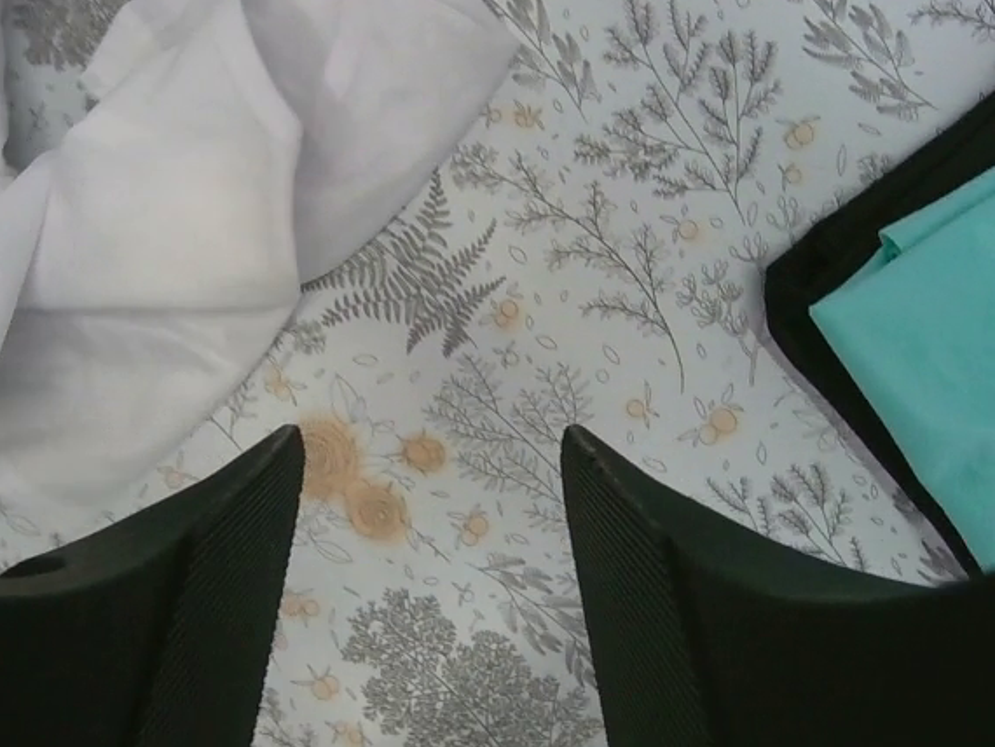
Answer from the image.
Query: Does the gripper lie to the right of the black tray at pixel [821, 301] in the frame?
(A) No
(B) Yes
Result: A
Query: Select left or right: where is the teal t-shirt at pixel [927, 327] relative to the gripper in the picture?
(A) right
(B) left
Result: A
